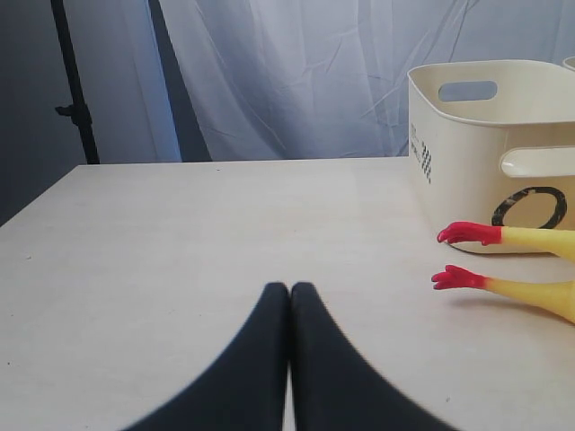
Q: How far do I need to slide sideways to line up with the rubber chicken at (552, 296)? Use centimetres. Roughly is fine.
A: right: 21
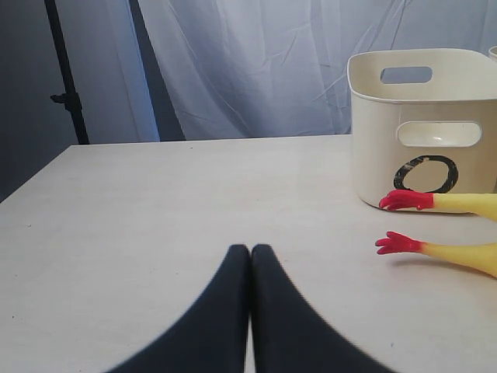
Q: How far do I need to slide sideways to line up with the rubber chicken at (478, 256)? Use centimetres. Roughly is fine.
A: right: 21
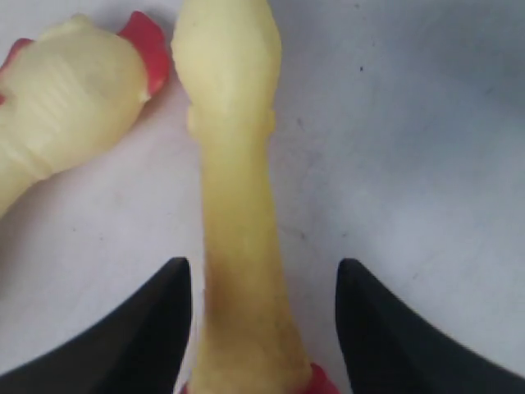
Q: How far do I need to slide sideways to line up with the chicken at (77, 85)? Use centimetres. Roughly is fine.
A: left: 6
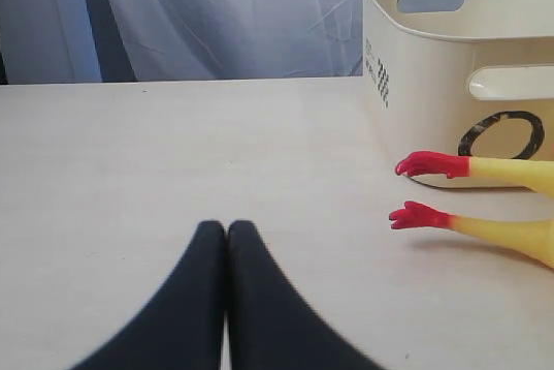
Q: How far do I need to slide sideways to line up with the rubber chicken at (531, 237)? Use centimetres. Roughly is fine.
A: right: 21
